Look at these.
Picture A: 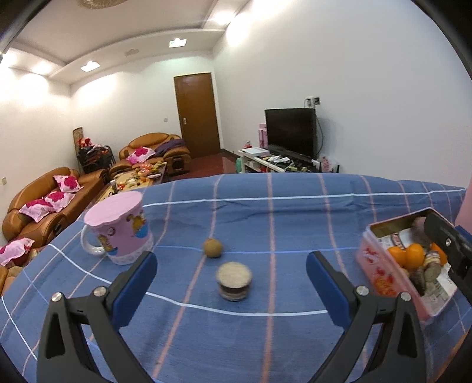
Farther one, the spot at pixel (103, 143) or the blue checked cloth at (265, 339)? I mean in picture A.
the spot at pixel (103, 143)
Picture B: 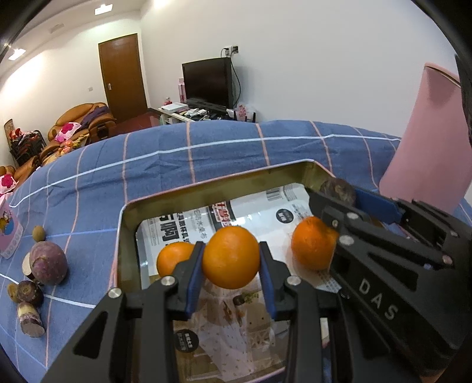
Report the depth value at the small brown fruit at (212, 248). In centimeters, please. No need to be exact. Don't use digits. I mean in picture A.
twenty-three centimetres
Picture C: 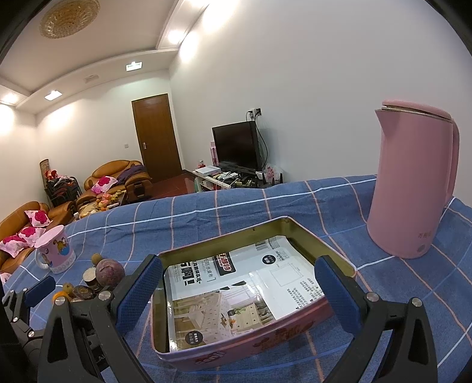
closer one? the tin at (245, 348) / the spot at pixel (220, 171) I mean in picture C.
the tin at (245, 348)
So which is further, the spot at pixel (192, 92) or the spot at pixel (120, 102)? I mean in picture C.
the spot at pixel (120, 102)
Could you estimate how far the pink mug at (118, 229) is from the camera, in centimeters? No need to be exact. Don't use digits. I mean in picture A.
twenty centimetres
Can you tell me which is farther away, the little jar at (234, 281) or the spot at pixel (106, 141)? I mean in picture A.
the spot at pixel (106, 141)
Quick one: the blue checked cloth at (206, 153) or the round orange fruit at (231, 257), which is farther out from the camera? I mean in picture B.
the blue checked cloth
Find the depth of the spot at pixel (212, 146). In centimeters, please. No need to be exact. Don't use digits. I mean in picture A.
four hundred twenty-five centimetres
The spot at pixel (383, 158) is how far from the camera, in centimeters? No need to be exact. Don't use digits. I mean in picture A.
eighty-seven centimetres
